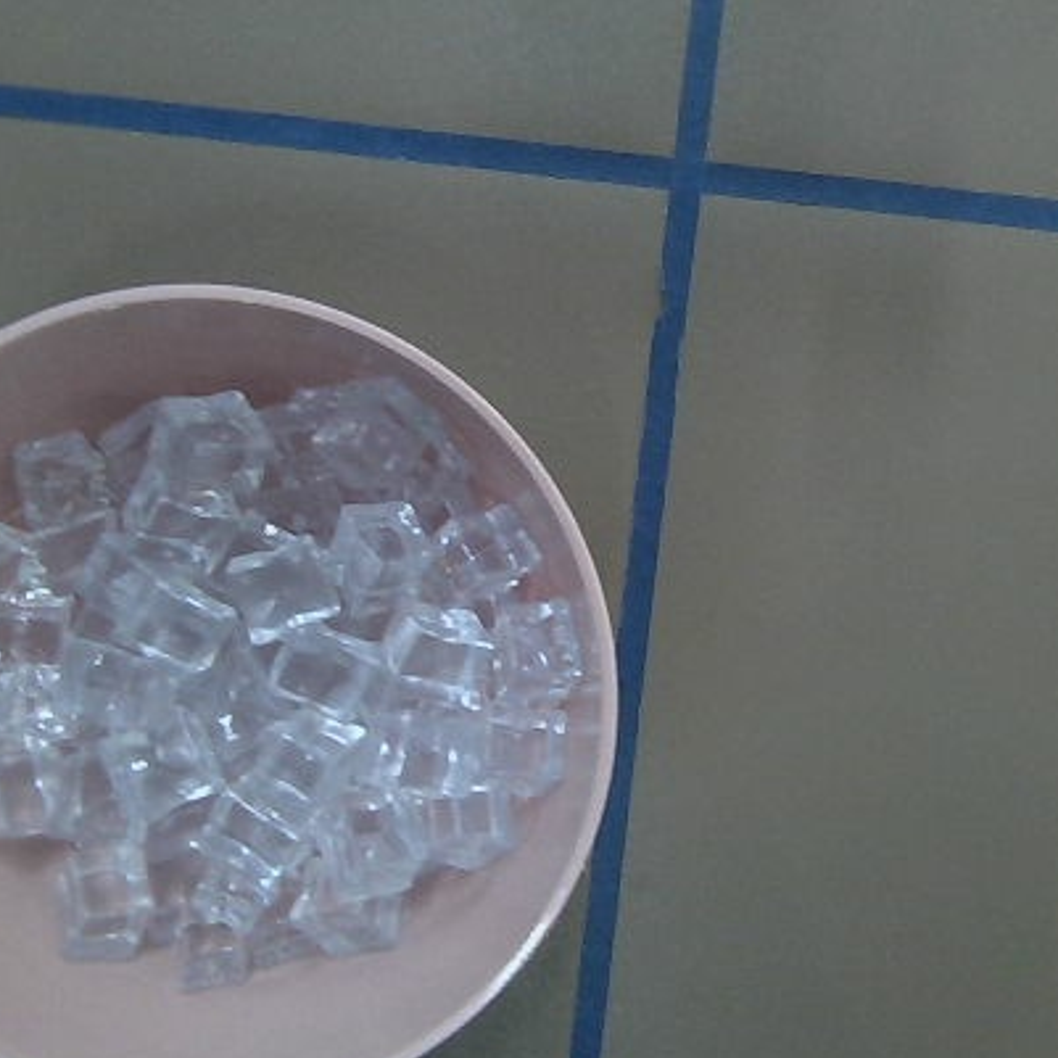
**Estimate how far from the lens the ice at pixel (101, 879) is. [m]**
approximately 0.342 metres

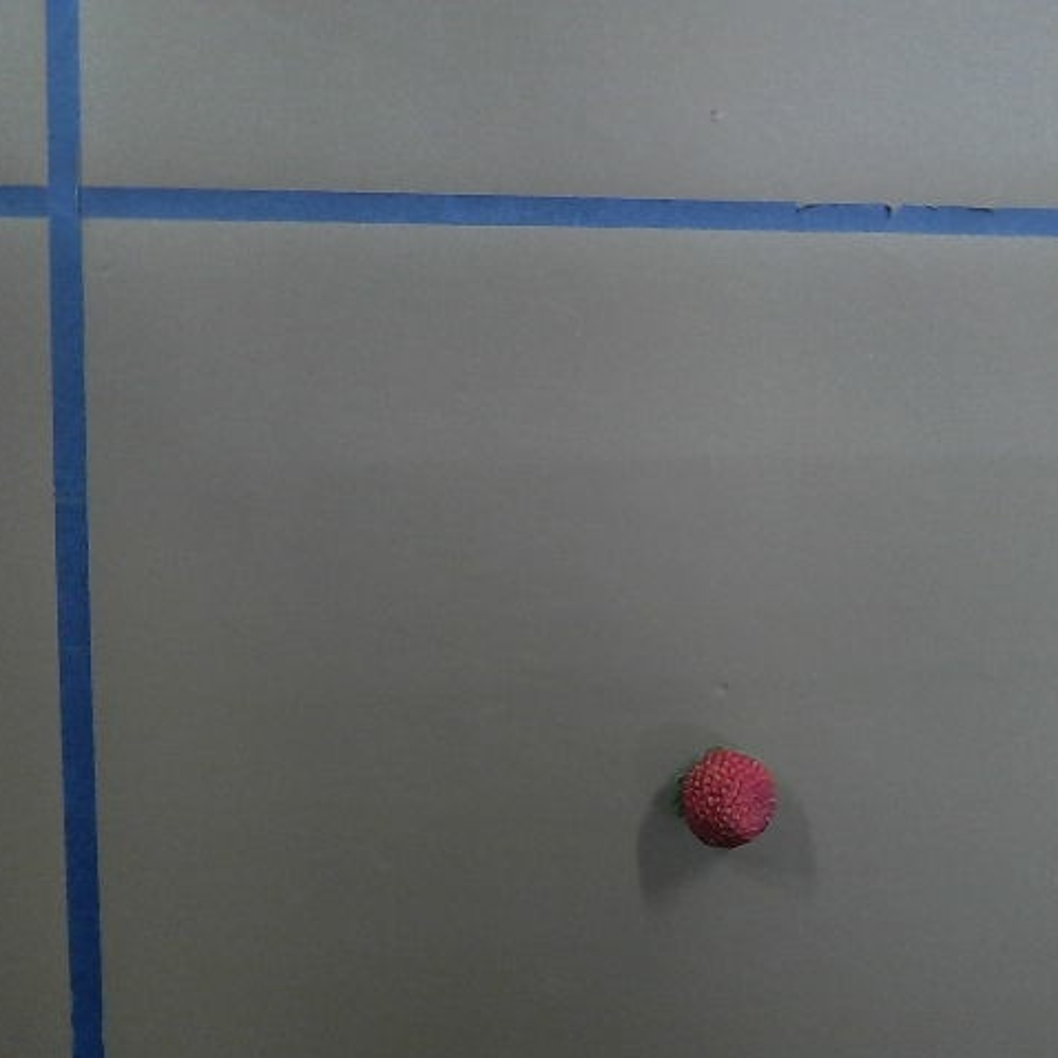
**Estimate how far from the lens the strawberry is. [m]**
approximately 0.319 metres

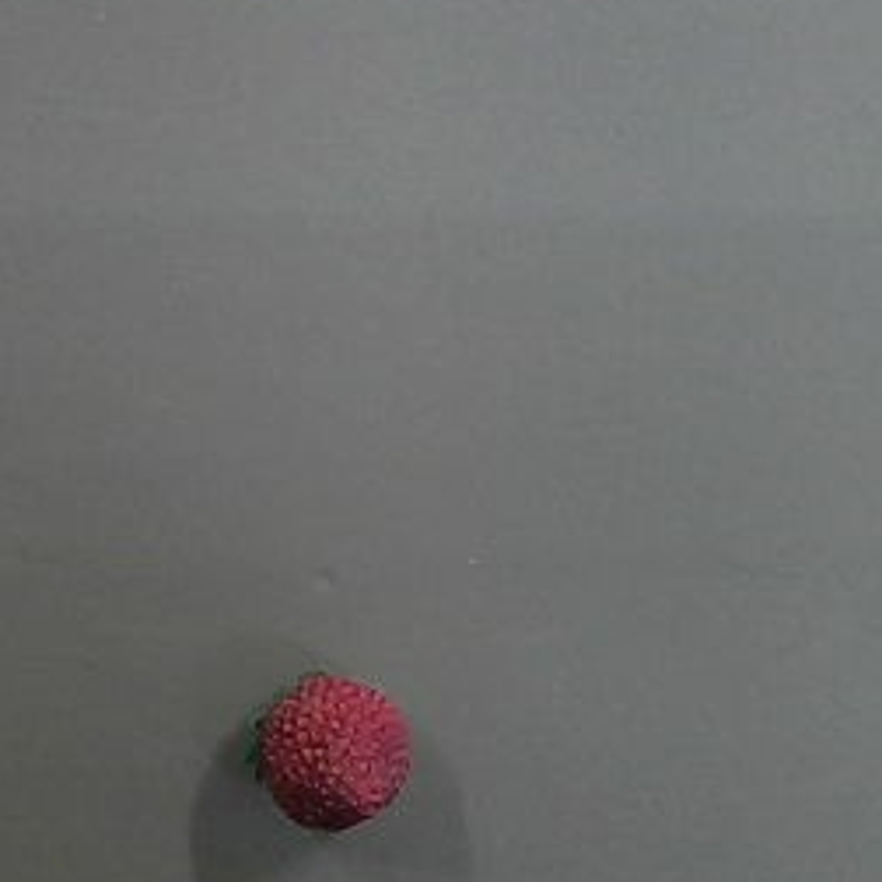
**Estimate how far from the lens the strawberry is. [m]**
approximately 0.317 metres

